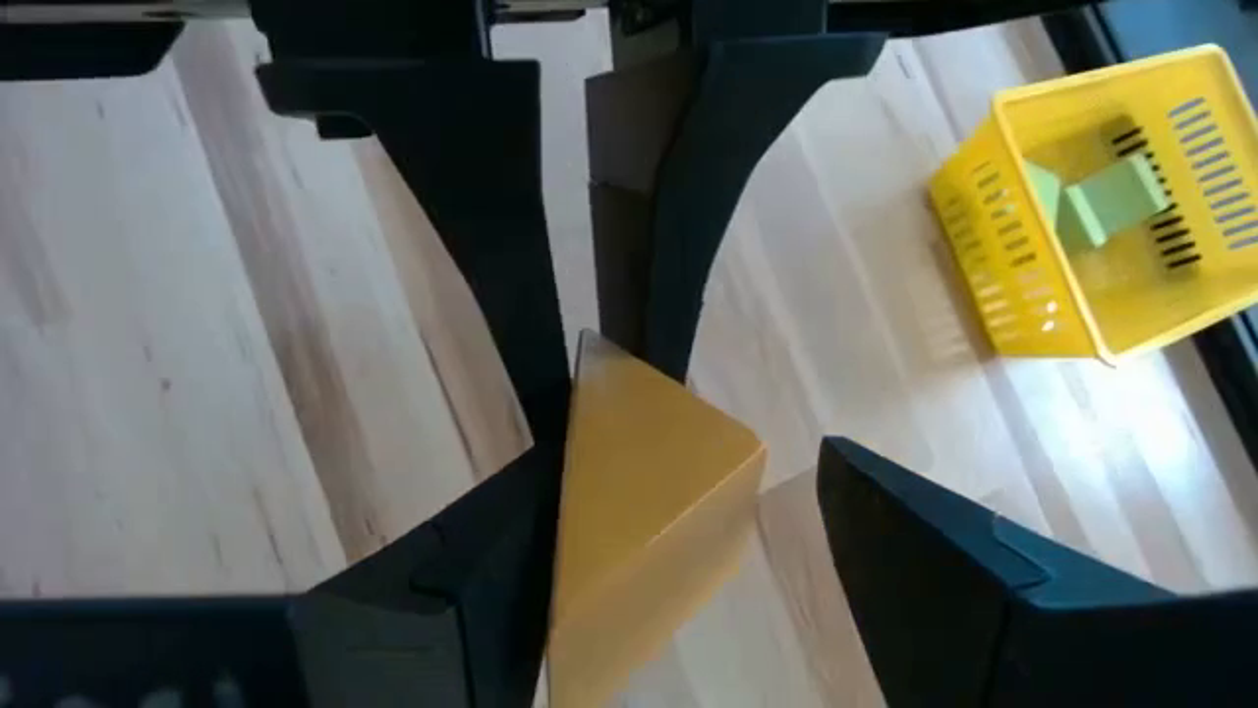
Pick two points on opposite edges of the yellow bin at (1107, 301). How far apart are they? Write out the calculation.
Physical span ≈ 11.8 cm
Edges: (1075, 75), (1137, 351)
Span in the image = √((1137 − 1075)² + (351 − 75)²) = 283 px
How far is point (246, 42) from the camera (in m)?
0.219
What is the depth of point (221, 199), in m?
0.207
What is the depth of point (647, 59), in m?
0.092
